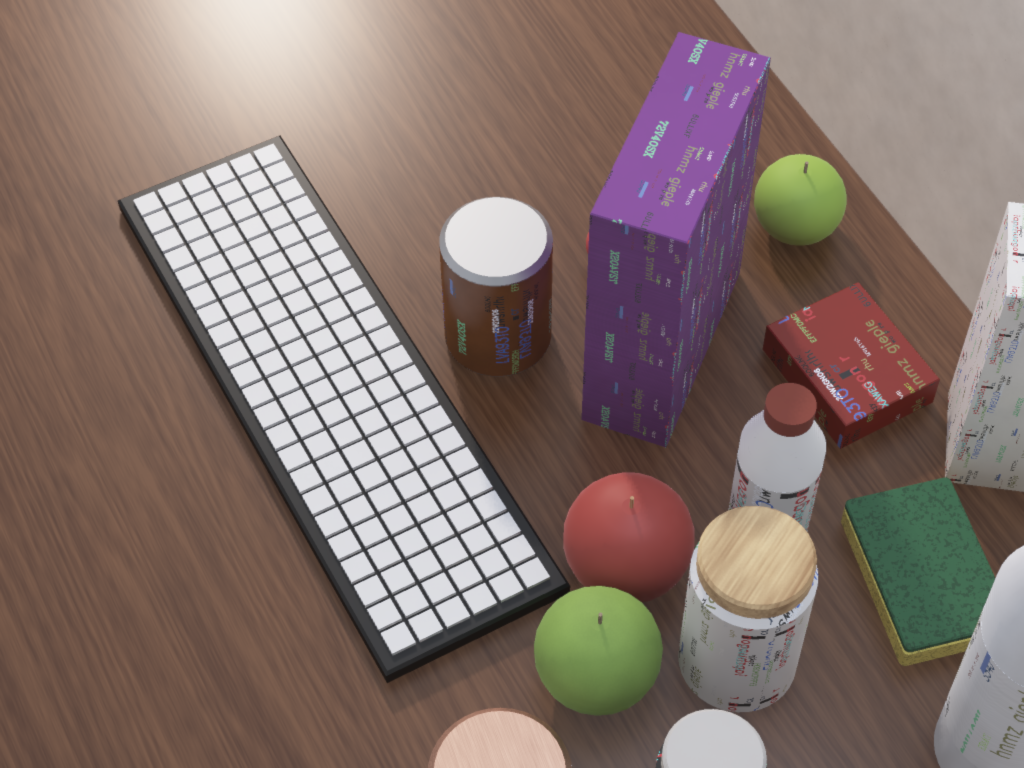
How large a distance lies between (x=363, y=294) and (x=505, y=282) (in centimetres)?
14.7

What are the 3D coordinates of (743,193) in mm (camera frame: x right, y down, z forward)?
(152, -125, 1277)

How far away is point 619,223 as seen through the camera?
1.132 meters

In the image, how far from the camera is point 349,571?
123.0 cm

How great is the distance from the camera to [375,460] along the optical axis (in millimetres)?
1281

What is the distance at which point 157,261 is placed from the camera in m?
1.377

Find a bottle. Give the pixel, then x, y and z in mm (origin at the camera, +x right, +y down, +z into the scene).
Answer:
(781, 455), at (161, 43, 1161)

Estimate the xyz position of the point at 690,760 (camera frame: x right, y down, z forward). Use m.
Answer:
(0.094, 0.199, 1.029)

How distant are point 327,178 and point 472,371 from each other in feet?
0.684

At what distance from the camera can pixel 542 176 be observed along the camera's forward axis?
1.438m

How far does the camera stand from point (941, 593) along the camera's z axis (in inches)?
47.59

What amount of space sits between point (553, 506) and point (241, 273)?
0.928 ft

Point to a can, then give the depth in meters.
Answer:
(497, 285), 1.247 meters

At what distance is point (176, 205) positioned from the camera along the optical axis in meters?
1.402

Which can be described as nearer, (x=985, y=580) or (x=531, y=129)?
(x=985, y=580)

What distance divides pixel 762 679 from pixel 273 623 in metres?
0.309

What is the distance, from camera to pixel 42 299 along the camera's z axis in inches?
54.17

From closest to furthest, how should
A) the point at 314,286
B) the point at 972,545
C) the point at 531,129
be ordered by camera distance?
1. the point at 972,545
2. the point at 314,286
3. the point at 531,129

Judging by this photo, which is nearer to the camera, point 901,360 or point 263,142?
point 901,360
